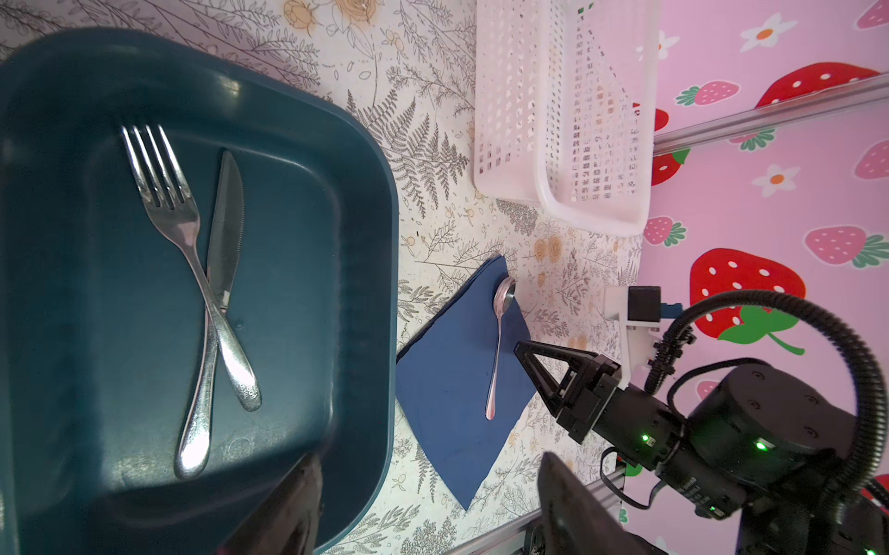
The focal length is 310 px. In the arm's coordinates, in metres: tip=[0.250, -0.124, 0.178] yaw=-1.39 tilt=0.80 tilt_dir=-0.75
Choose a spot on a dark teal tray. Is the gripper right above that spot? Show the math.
Dark teal tray: pixel (100, 295)
Going straight down, the gripper lands at: (277, 364)
Gap right in the image ≈ -0.086 m
Gap up in the image ≈ 0.047 m
Image right, in the arm's axes = (cos(yaw), sin(yaw)) = (cos(-1.39), sin(-1.39)) = (0.180, -0.984)
Image up, in the arm's axes = (-sin(yaw), cos(yaw)) = (0.984, 0.180)
Move = gap right · image right + gap up · image up = -0.086 · (0.180, -0.984) + 0.047 · (0.984, 0.180) = (0.031, 0.093) m
New position = tip + move = (0.250, -0.124) + (0.031, 0.093) = (0.281, -0.031) m
Length of the move = √(0.031² + 0.093²) = 0.098 m
Lined up (within 0.02 m)? 0.098 ≥ 0.02, so no
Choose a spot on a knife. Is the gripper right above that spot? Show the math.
Knife: pixel (226, 228)
Going straight down, the gripper lands at: (277, 364)
Gap right in the image ≈ -0.030 m
Gap up in the image ≈ 0.086 m
Image right, in the arm's axes = (cos(yaw), sin(yaw)) = (cos(-1.39), sin(-1.39)) = (0.180, -0.984)
Image up, in the arm's axes = (-sin(yaw), cos(yaw)) = (0.984, 0.180)
Move = gap right · image right + gap up · image up = -0.030 · (0.180, -0.984) + 0.086 · (0.984, 0.180) = (0.079, 0.045) m
New position = tip + move = (0.250, -0.124) + (0.079, 0.045) = (0.329, -0.079) m
Length of the move = √(0.079² + 0.045²) = 0.091 m
Lined up (within 0.02 m)? 0.091 ≥ 0.02, so no
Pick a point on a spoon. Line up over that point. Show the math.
Spoon: pixel (504, 295)
Going straight down, the gripper lands at: (277, 364)
Gap right in the image ≈ 0.247 m
Gap up in the image ≈ 0.040 m
Image right, in the arm's axes = (cos(yaw), sin(yaw)) = (cos(-1.39), sin(-1.39)) = (0.180, -0.984)
Image up, in the arm's axes = (-sin(yaw), cos(yaw)) = (0.984, 0.180)
Move = gap right · image right + gap up · image up = 0.247 · (0.180, -0.984) + 0.040 · (0.984, 0.180) = (0.084, -0.236) m
New position = tip + move = (0.250, -0.124) + (0.084, -0.236) = (0.334, -0.360) m
Length of the move = √(0.084² + (-0.236)²) = 0.251 m
Lined up before moving (within 0.02 m)? 0.251 ≥ 0.02, so no
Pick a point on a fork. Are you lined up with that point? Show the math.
Fork: pixel (168, 199)
Going straight down, the gripper lands at: (277, 364)
Gap right in the image ≈ -0.058 m
Gap up in the image ≈ 0.098 m
Image right, in the arm's axes = (cos(yaw), sin(yaw)) = (cos(-1.39), sin(-1.39)) = (0.180, -0.984)
Image up, in the arm's axes = (-sin(yaw), cos(yaw)) = (0.984, 0.180)
Move = gap right · image right + gap up · image up = -0.058 · (0.180, -0.984) + 0.098 · (0.984, 0.180) = (0.086, 0.075) m
New position = tip + move = (0.250, -0.124) + (0.086, 0.075) = (0.336, -0.049) m
Length of the move = √(0.086² + 0.075²) = 0.114 m
Lined up (within 0.02 m)? 0.114 ≥ 0.02, so no
